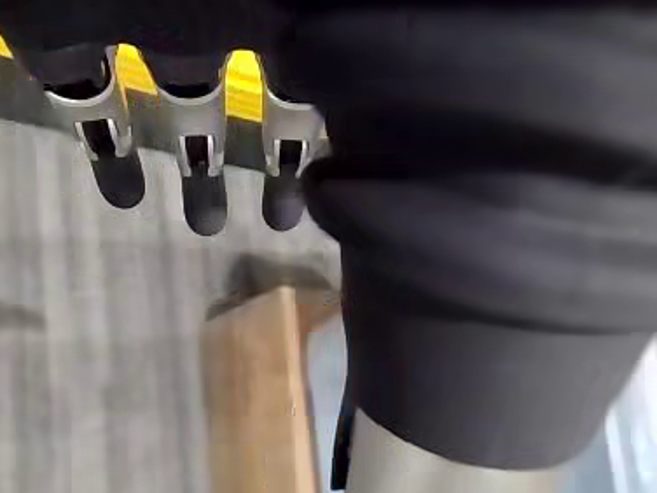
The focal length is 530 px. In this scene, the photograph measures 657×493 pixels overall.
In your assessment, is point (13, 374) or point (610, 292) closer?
point (610, 292)

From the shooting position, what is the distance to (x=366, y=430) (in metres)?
0.08

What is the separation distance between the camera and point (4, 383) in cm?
50.9

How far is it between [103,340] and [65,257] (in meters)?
0.10

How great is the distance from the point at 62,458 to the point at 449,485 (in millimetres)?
562

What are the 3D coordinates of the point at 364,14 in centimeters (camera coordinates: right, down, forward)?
(0.4, -2.4, 5.7)

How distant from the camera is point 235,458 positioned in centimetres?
61.8

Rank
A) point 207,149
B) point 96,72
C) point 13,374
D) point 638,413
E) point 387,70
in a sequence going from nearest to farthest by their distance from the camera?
point 387,70 → point 96,72 → point 207,149 → point 638,413 → point 13,374

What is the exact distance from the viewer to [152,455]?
569 millimetres

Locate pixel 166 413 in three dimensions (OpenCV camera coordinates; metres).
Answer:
(-0.189, 0.194, 0.590)

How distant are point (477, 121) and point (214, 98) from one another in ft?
0.39

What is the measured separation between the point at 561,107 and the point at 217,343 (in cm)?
63.8

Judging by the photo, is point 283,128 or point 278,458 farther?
point 278,458

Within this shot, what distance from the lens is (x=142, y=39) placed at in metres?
0.10

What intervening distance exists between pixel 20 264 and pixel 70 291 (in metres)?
0.06

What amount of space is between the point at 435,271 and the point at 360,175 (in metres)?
0.01

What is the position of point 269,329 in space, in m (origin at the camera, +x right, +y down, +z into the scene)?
(-0.071, 0.100, 0.621)

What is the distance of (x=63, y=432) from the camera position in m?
0.53

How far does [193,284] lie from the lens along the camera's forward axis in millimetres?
661

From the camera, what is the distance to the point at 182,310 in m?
0.64

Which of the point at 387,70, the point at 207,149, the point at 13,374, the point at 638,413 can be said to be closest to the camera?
the point at 387,70

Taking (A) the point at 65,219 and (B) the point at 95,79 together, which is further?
(A) the point at 65,219

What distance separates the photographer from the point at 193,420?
0.60m
